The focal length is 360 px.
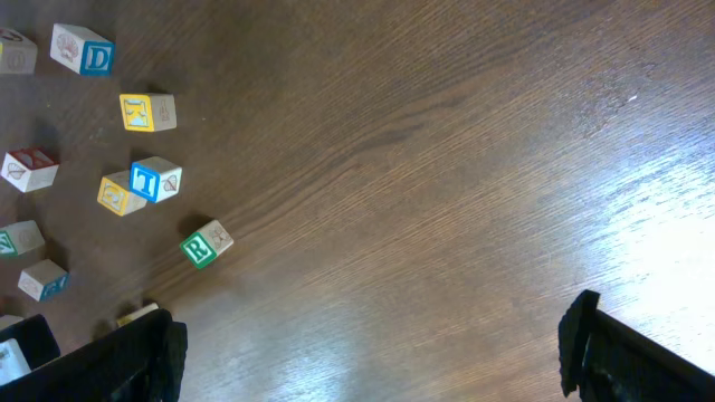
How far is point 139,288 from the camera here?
41.7 cm

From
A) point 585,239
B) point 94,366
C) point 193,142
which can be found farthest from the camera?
point 193,142

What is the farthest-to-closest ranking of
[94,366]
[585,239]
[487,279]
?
[487,279]
[585,239]
[94,366]

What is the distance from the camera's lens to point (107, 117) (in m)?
0.353

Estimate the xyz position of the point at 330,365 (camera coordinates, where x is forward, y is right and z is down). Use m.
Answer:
(0.388, -0.026, 0.178)

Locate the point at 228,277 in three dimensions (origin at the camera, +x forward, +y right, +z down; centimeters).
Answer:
(38.1, -13.3, 8.2)

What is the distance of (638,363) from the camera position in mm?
67

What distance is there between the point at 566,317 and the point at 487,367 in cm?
29.6

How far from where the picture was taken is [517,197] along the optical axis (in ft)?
0.949

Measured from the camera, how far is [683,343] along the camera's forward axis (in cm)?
29.6

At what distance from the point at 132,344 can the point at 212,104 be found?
0.942 feet

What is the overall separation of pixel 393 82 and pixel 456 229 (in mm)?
133

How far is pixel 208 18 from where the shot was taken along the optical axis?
300mm

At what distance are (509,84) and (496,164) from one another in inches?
2.39

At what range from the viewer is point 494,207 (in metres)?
0.296

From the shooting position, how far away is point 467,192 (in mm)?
297

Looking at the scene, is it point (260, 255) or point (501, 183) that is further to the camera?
point (260, 255)

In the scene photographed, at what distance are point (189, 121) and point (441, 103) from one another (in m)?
0.226

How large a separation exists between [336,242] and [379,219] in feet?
0.157

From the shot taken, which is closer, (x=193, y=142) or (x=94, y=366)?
(x=94, y=366)

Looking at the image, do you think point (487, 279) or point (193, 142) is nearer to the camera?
point (487, 279)

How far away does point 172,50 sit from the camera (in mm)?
316

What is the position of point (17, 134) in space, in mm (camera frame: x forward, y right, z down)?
(386, -362, -70)
